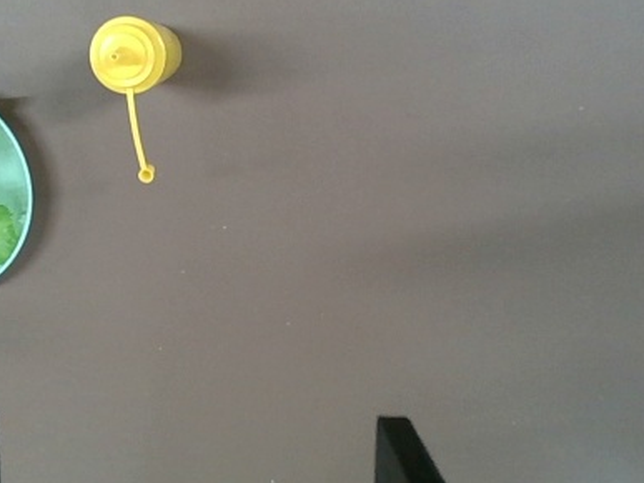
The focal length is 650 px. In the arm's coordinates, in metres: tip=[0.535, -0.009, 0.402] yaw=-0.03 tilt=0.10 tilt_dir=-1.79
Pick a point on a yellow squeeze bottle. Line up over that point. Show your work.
Yellow squeeze bottle: pixel (137, 52)
Where the gripper would land: (226, 165)
Offset right in the picture: about -0.050 m
Offset up in the picture: about 0.096 m
Picture right, in the arm's axes = (cos(yaw), sin(yaw)) = (cos(-0.03), sin(-0.03)) = (1.000, -0.030)
Picture up, in the arm's axes = (-sin(yaw), cos(yaw)) = (0.030, 1.000)
Move = offset right * picture right + offset up * picture up = -0.050 * (1.000, -0.030) + 0.096 * (0.030, 1.000) = (-0.047, 0.098) m
Target = tip + move = (0.535, -0.009) + (-0.047, 0.098) = (0.488, 0.089) m
Distance to move = sqrt((-0.047)^2 + 0.098^2) = 0.109 m
Lined up before moving (within 0.02 m)? 0.109 >= 0.02, so no
